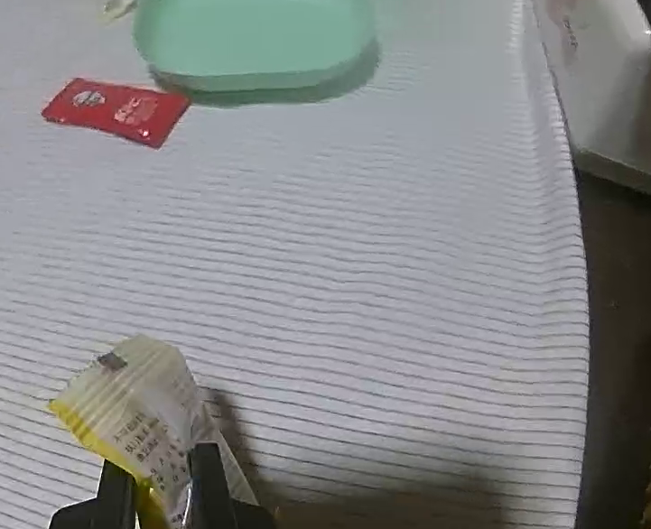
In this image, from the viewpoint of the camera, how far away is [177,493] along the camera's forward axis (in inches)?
4.30

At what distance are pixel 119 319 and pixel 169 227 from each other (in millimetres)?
48

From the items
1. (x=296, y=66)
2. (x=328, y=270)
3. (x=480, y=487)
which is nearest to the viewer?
(x=480, y=487)

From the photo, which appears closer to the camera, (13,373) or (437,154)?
(13,373)

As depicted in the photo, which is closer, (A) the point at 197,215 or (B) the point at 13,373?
(B) the point at 13,373

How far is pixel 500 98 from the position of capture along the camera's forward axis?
28.7cm

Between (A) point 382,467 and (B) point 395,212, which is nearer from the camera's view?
(A) point 382,467

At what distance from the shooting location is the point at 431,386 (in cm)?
21.3

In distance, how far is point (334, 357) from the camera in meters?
0.217

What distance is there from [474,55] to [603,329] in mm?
166

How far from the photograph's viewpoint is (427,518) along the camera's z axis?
189 millimetres

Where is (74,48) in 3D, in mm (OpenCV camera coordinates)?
(-145, -138, 301)

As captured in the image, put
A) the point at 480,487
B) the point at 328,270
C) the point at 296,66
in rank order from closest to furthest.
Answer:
the point at 480,487 < the point at 328,270 < the point at 296,66

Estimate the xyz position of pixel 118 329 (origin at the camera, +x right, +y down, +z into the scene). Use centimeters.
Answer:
(-8.5, 2.7, 21.8)

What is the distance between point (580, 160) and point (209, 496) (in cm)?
24.6

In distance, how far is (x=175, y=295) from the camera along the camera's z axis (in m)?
0.226

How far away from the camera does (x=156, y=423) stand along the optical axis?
0.377 ft

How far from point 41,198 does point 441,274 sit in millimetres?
193

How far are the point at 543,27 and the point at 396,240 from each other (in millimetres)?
174

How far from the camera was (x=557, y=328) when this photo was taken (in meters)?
0.226

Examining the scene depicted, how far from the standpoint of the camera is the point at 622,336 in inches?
8.88

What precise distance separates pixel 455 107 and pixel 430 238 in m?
0.083

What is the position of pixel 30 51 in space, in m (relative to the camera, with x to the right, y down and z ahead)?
(-0.179, -0.142, 0.303)
